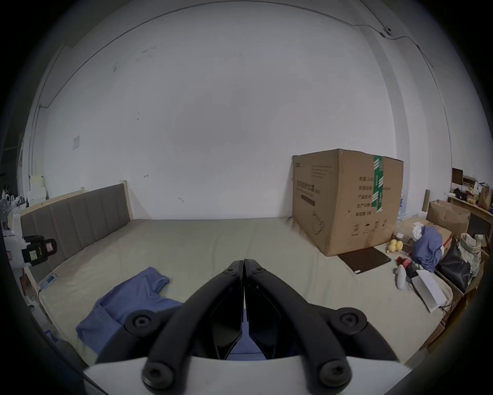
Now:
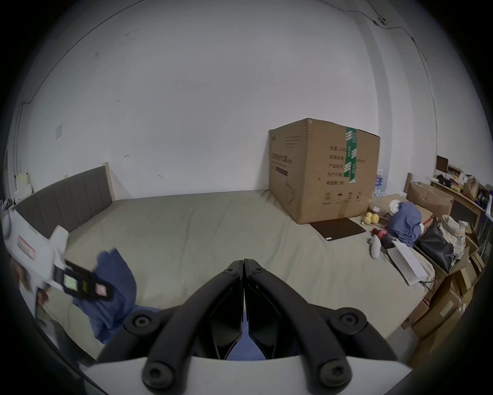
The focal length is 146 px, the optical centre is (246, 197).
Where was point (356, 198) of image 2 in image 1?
[382, 227]
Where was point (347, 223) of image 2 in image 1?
[373, 253]
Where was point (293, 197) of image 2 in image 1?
[322, 228]
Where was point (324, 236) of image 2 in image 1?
[353, 270]
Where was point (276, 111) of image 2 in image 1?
[299, 136]
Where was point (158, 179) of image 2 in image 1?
[179, 202]
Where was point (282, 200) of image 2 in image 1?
[308, 230]
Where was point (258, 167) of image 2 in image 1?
[282, 193]
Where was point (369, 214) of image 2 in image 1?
[393, 242]
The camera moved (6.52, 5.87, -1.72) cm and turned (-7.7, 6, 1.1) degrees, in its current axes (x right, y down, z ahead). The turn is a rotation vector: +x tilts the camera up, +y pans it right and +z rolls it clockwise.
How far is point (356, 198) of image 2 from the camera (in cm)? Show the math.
In image 1: (382, 227)
Lens distortion: too large to triangulate
Estimated depth ≈ 67.6 cm
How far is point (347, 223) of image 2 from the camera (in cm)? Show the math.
In image 1: (373, 253)
Lens distortion: too large to triangulate
Estimated depth ≈ 65.2 cm
